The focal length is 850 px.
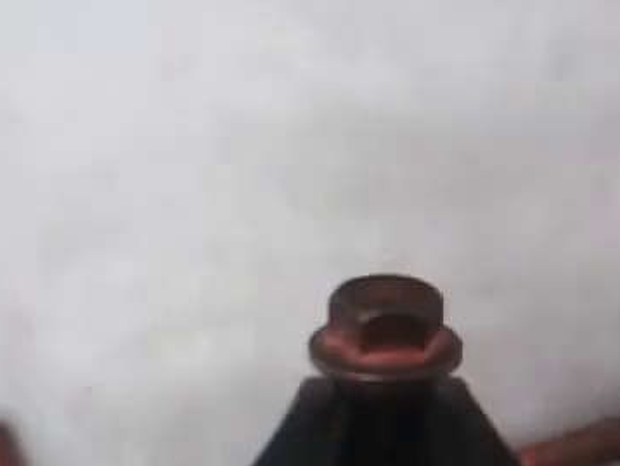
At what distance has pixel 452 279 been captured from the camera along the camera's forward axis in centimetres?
21.0

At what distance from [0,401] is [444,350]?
136mm

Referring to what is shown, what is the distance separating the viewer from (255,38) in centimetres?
20.8

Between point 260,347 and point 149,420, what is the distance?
31mm

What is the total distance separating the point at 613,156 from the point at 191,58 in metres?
0.107

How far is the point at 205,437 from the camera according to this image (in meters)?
0.209

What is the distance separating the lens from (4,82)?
0.681 feet

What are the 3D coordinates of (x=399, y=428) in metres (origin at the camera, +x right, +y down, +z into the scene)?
(0.011, 0.025, 0.108)

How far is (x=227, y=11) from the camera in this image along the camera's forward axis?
0.680 feet

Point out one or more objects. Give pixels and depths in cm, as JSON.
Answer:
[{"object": "copper-coloured bolt", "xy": [385, 326], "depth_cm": 10.7}]

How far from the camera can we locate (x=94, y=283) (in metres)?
0.209

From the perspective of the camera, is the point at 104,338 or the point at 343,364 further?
the point at 104,338

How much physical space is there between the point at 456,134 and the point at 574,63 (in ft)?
0.113

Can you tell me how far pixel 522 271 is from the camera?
0.689ft

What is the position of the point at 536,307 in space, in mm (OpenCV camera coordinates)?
(56, 19, 210)

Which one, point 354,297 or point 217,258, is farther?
point 217,258

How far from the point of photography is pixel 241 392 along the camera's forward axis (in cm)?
20.9

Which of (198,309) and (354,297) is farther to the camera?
(198,309)
